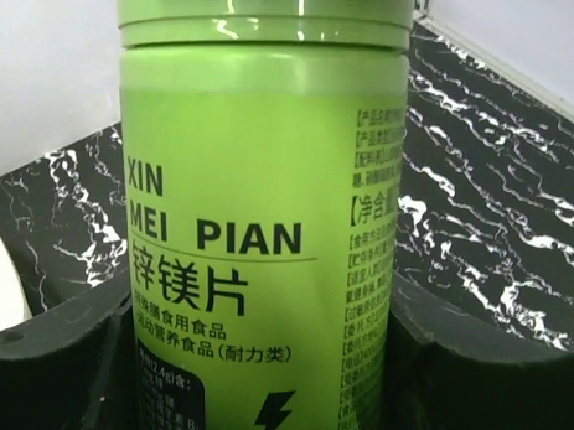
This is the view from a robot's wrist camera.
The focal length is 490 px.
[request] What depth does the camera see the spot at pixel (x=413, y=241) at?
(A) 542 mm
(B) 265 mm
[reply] A
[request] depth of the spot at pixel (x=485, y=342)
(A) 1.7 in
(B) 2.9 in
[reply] B
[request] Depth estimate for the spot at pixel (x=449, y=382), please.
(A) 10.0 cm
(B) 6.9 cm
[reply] B
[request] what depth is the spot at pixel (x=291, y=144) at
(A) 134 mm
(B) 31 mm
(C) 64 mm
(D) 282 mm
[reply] C
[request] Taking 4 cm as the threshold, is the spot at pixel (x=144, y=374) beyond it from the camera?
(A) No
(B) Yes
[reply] B
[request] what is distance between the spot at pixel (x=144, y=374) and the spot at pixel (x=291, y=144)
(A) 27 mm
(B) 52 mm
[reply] B
